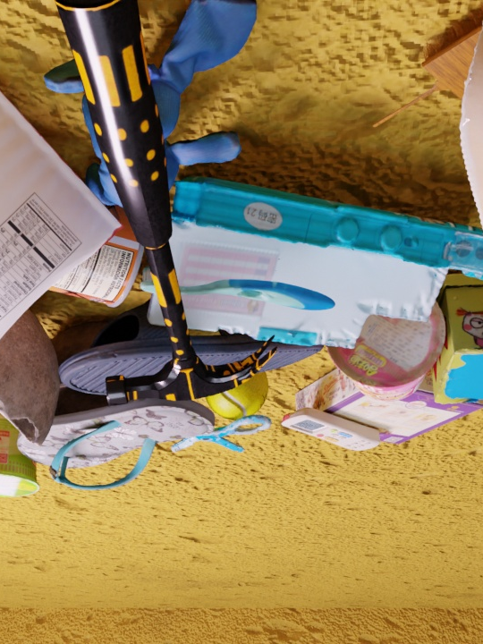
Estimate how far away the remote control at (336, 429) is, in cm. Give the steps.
Edge pixels: (286, 415), (376, 446)
Actual span parallel to the image plane ≈ 10.3 cm
Span in pixels = √((376 - 286)² + (446 - 415)²) = 95 px
Focal length ≈ 820 px
Depth = focal length × actual span / span in pixels = 820 × 10.3 / 95 = 88.9 cm
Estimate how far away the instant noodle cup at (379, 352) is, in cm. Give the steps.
Edge pixels: (327, 349), (442, 349)
Actual span parallel to the image plane ≈ 10.1 cm
Span in pixels = 442 - 327 = 115 px
Depth = focal length × actual span / span in pixels = 820 × 10.1 / 115 = 72.0 cm
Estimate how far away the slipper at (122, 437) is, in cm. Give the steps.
Edge pixels: (25, 455), (214, 418)
Actual span parallel to the image plane ≈ 18.5 cm
Span in pixels = √((214 - 25)² + (455 - 418)²) = 193 px
Depth = focal length × actual span / span in pixels = 820 × 18.5 / 193 = 78.6 cm
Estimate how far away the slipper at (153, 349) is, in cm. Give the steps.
Edge pixels: (62, 384), (321, 348)
Actual span parallel to the image plane ≈ 22.4 cm
Span in pixels = √((321 - 62)² + (384 - 348)²) = 261 px
Depth = focal length × actual span / span in pixels = 820 × 22.4 / 261 = 70.4 cm
